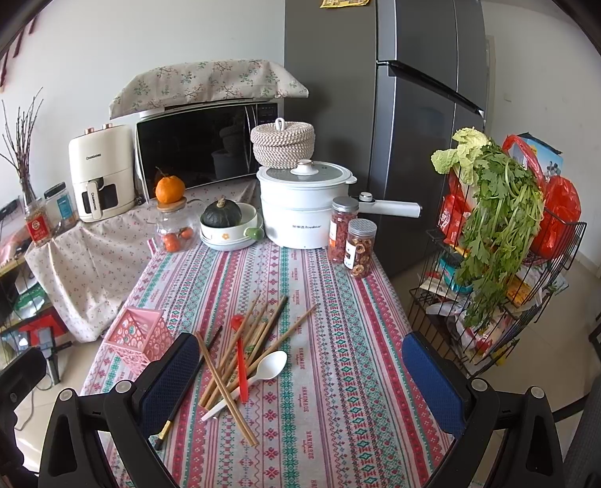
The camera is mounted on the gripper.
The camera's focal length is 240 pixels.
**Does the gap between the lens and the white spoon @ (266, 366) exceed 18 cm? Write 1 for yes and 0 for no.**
1

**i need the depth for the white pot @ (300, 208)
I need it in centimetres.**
52.4

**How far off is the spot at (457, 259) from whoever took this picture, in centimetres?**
42.9

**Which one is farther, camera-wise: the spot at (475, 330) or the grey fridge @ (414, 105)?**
grey fridge @ (414, 105)

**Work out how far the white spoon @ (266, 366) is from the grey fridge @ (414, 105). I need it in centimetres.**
75.3

